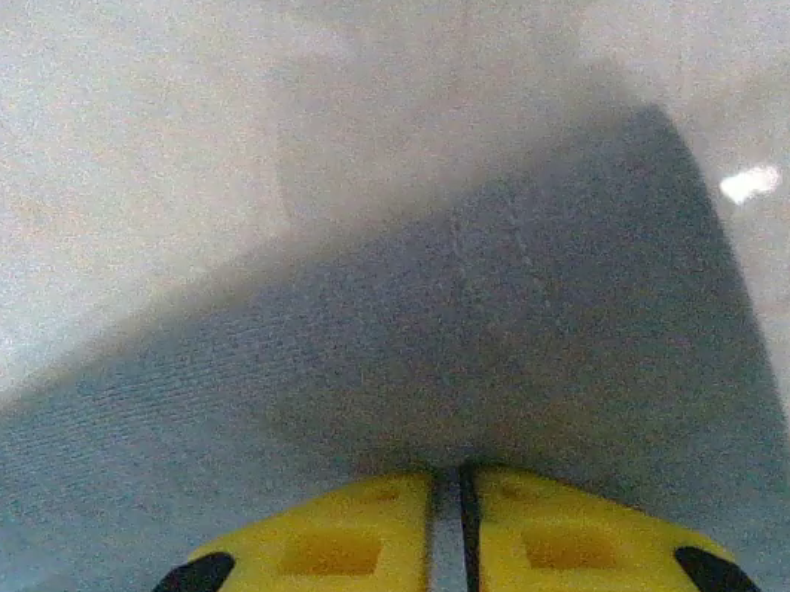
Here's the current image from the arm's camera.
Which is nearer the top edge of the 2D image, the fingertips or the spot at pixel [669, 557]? the fingertips
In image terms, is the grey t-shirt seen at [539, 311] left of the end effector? no
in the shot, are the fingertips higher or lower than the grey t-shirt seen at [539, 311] lower
